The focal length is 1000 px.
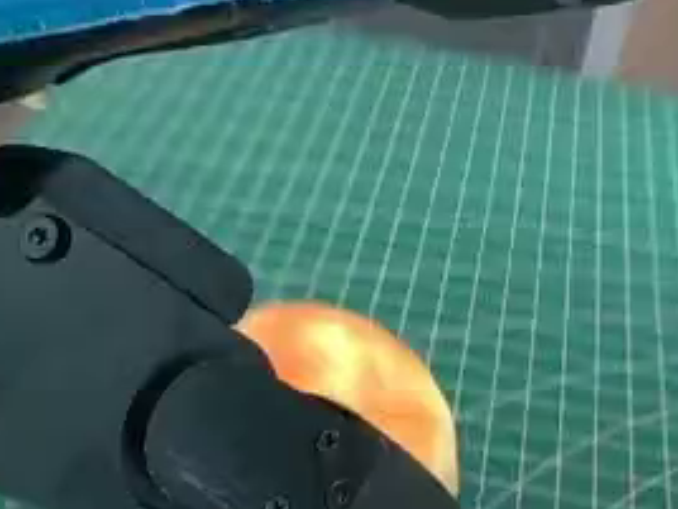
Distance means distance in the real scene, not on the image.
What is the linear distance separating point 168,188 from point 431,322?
99 mm

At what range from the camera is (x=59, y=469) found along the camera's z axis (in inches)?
3.44

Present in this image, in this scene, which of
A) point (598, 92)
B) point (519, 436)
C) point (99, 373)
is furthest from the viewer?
point (598, 92)

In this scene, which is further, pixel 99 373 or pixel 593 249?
pixel 593 249

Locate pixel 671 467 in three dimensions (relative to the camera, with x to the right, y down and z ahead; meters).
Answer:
(0.088, 0.056, 0.260)

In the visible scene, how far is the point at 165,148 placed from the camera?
346 millimetres

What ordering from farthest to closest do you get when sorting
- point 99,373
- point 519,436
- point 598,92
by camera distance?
1. point 598,92
2. point 519,436
3. point 99,373

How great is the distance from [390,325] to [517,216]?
2.77 inches

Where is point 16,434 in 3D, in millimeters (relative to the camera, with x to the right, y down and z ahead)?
(-26, 14, 85)

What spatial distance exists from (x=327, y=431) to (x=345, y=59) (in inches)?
12.39

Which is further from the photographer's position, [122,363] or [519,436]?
[519,436]

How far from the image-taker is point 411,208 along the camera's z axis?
0.332 metres

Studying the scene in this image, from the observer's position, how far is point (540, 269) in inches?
12.39

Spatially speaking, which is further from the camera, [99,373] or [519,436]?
[519,436]

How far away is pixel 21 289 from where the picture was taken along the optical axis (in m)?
0.084

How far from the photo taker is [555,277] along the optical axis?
312 millimetres

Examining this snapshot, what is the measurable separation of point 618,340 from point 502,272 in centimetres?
4.2

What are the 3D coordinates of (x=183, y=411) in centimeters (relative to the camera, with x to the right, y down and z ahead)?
(-1.3, 1.3, 9.0)

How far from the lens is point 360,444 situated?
104 mm

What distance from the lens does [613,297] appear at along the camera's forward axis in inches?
12.08

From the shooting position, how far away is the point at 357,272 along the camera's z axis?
1.008 feet

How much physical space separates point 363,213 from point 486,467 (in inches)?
4.05

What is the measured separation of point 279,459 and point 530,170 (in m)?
0.271
